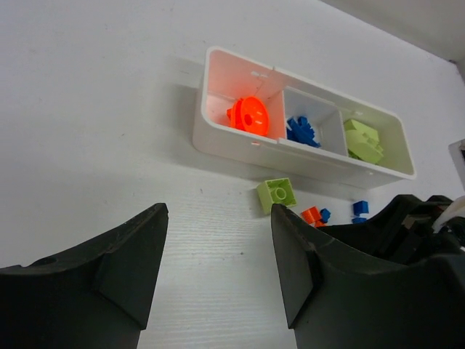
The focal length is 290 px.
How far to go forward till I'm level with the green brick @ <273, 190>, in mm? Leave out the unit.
96
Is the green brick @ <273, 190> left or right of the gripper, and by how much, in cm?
5 to the right
